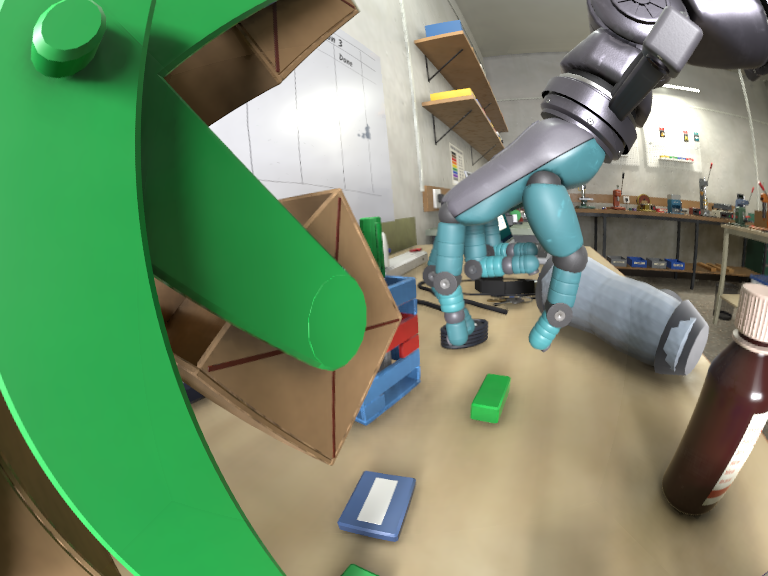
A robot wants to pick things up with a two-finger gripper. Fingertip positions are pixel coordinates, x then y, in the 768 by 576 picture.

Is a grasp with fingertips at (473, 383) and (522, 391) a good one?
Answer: Yes

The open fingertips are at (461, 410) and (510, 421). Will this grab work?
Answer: Yes

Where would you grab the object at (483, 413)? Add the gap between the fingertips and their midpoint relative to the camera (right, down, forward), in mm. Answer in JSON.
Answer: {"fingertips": [[464, 397], [519, 406]], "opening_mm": 42, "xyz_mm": [79, 84, 211]}

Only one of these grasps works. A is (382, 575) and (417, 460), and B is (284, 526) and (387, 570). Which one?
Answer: A

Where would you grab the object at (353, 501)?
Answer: [[332, 496], [430, 514]]

